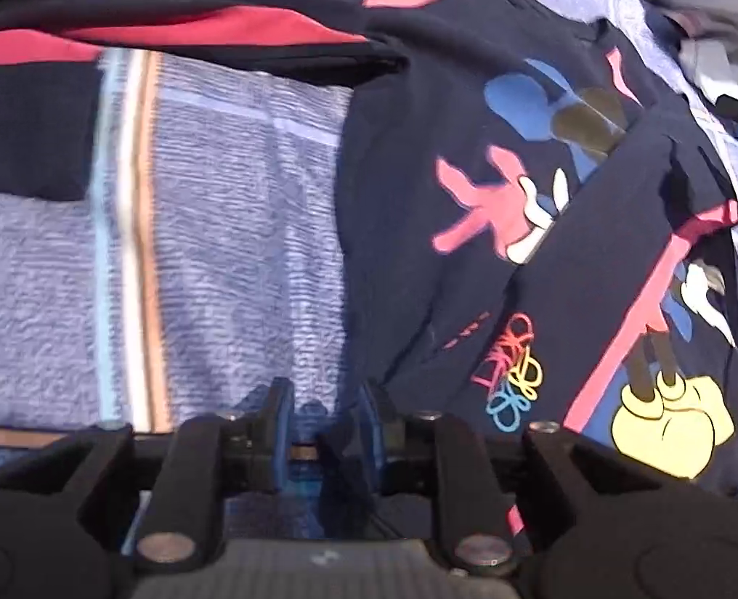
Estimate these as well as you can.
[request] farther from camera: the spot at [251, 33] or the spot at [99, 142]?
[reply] The spot at [251, 33]
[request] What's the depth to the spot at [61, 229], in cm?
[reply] Around 17.1 centimeters
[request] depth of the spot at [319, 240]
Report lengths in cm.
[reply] Around 23.2 centimeters
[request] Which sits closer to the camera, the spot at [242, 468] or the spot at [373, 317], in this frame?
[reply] The spot at [242, 468]
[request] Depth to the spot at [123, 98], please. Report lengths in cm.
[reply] Around 20.3 centimeters
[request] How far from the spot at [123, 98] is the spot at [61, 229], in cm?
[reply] Around 7.0 centimeters
